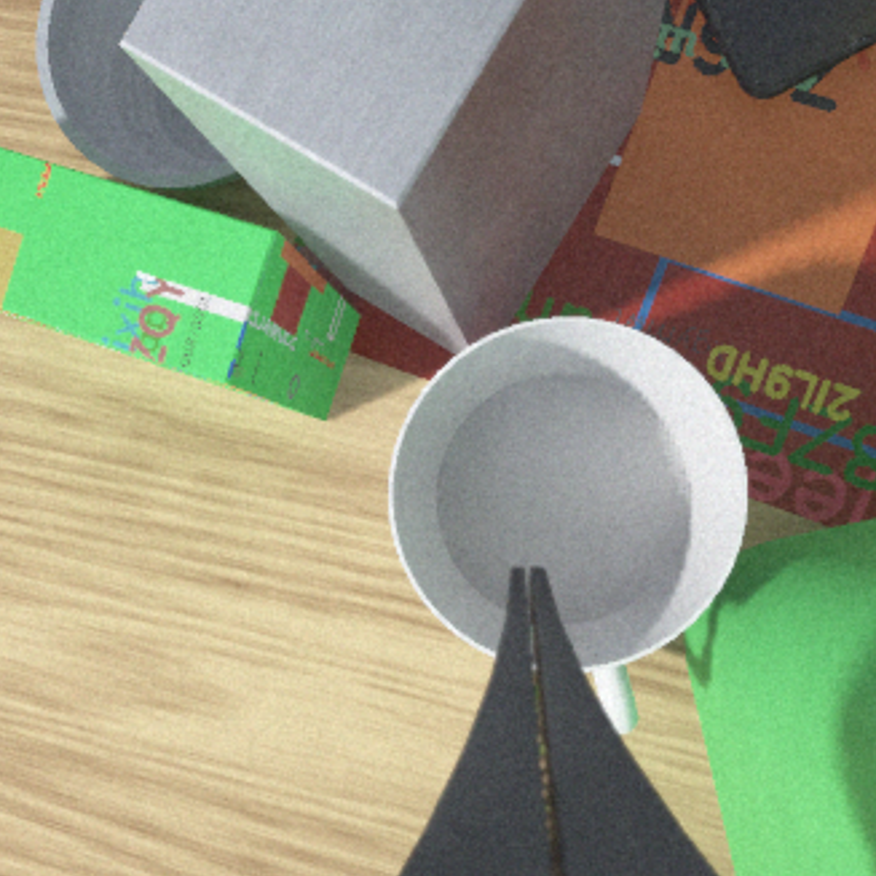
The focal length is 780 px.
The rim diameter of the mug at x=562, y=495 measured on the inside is 9.6 cm.
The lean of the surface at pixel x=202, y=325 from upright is 90°.
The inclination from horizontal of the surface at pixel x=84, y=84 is 63°.
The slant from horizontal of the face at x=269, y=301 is 89°.
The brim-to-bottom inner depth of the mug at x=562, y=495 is 8.1 cm.
